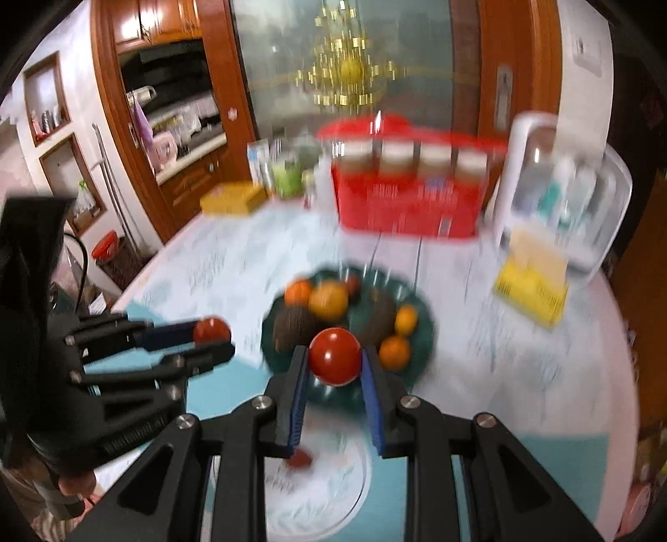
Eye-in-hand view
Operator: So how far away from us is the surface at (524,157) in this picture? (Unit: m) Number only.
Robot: 0.280
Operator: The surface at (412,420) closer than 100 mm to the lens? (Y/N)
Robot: Y
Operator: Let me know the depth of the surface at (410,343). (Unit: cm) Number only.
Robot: 33.2
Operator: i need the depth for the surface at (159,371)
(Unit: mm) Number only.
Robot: 99
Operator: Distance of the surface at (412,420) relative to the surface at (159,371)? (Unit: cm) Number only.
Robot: 11.5
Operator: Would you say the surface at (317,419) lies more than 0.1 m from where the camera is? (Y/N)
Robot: Y
